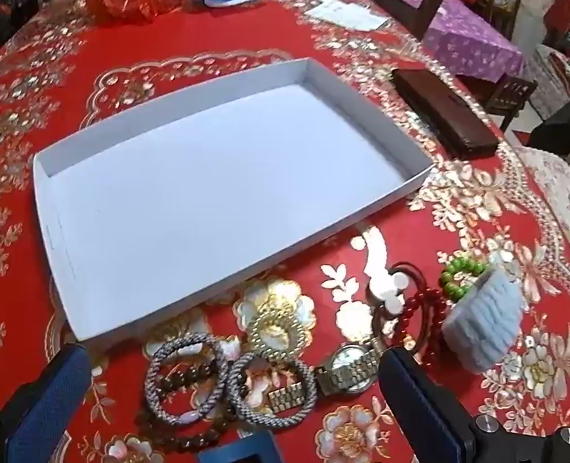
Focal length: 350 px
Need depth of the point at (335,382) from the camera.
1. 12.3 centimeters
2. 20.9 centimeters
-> 2.
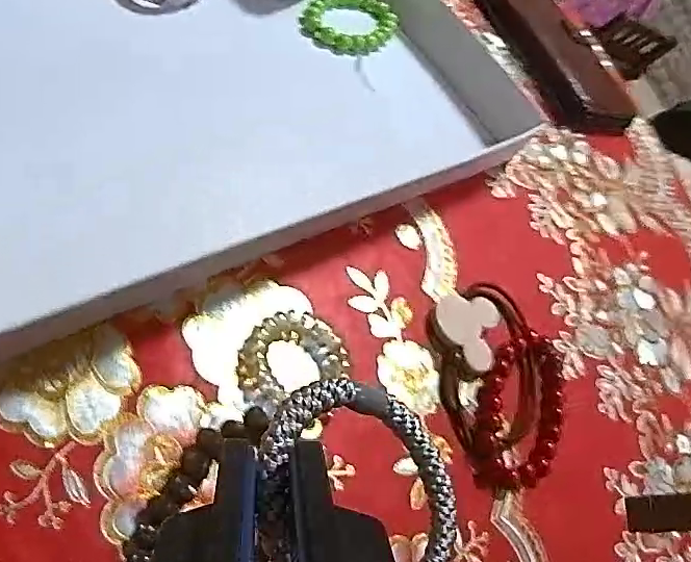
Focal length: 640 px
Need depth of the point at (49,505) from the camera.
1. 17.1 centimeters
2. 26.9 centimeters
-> 1.
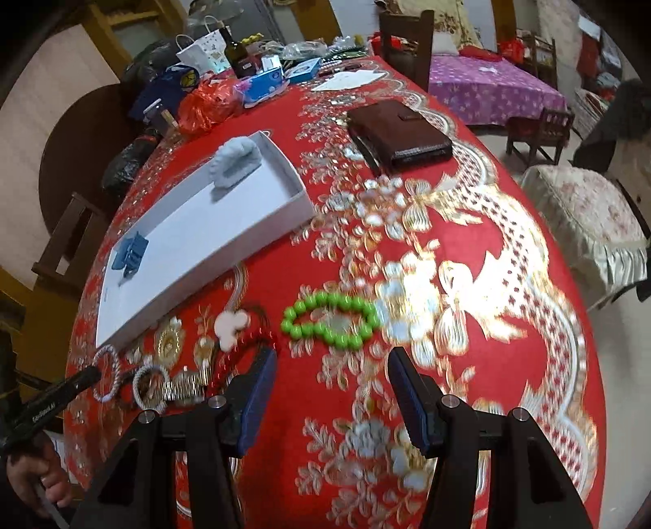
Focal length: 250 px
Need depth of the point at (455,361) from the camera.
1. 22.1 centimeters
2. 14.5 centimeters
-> 2.
